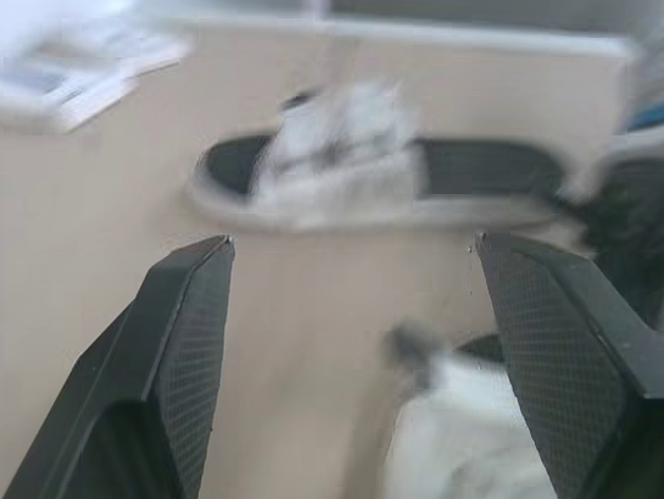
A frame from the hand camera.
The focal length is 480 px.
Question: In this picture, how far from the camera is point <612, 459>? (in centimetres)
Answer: 6.3 centimetres.

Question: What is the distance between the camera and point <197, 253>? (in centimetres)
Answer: 8.6 centimetres.

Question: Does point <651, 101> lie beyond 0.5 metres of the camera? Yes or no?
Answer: No.

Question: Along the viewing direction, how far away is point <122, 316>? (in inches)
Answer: 2.7 inches.

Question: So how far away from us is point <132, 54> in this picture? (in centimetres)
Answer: 54.1 centimetres.

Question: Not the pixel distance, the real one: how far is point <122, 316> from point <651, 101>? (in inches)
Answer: 10.6 inches.

